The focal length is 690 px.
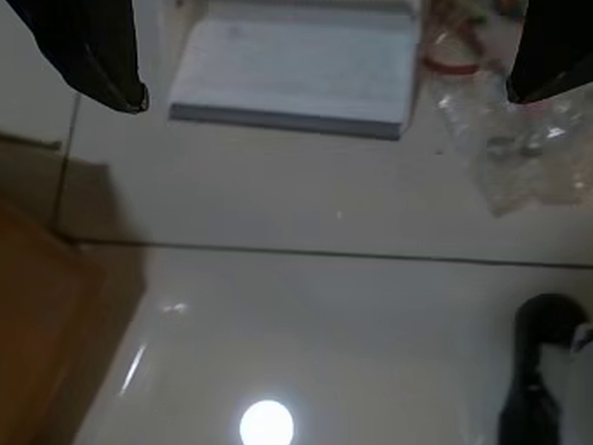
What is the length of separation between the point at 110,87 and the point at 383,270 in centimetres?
50.0

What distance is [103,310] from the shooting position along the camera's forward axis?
60.1cm

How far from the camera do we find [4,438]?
20.18 inches

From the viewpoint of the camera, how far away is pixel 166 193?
0.614 m

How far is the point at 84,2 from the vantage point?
76mm

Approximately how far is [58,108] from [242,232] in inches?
8.69

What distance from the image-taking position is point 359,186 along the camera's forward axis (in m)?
0.591

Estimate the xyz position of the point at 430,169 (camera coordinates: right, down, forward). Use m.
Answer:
(0.112, -0.045, 0.586)

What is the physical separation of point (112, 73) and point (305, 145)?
0.517 metres

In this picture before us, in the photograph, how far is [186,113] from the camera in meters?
0.618

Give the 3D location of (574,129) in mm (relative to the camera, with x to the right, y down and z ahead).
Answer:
(218, -73, 547)

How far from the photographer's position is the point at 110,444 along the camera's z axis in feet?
1.891

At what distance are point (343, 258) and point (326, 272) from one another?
1.9cm

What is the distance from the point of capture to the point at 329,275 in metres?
0.585

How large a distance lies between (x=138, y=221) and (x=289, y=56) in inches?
7.87

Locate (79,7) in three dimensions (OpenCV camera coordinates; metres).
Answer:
(-0.025, -0.024, 0.076)

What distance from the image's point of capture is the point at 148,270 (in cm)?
60.4

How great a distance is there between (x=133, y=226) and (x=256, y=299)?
0.130 meters
